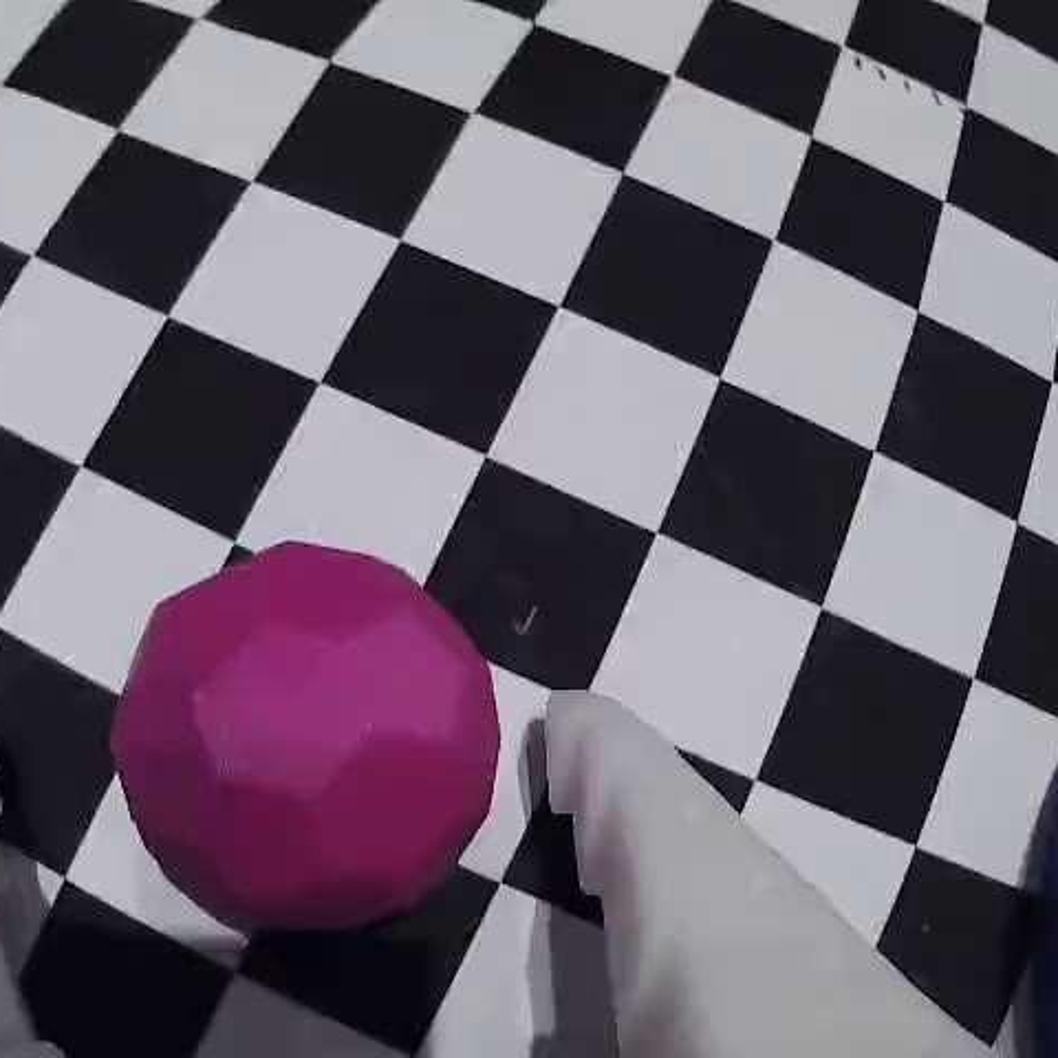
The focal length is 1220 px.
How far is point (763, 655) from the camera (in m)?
0.12
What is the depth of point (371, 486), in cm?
13.0
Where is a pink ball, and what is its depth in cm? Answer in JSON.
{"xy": [305, 732], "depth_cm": 9.0}
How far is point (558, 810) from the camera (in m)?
0.11
